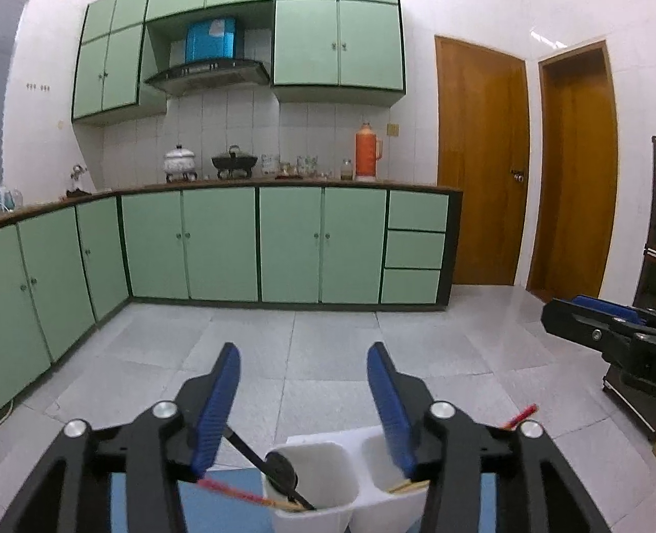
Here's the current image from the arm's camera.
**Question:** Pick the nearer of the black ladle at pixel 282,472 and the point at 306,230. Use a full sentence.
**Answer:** In the comparison between the black ladle at pixel 282,472 and the point at 306,230, the closer to the camera is the black ladle at pixel 282,472.

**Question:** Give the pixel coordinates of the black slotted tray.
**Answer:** There isn't a black slotted tray in this view.

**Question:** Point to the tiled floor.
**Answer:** 302,338

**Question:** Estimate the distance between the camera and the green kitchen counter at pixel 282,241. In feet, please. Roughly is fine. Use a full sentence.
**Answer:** Measured from the camera, the green kitchen counter at pixel 282,241 is 6 feet away.

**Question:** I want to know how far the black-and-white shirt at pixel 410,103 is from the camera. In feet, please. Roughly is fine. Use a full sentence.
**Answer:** I can't answer that: there isn't a black-and-white shirt in the photo.

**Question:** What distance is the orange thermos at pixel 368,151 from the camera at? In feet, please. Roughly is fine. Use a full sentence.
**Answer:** The z-distance from the camera to the orange thermos at pixel 368,151 is 6 feet.

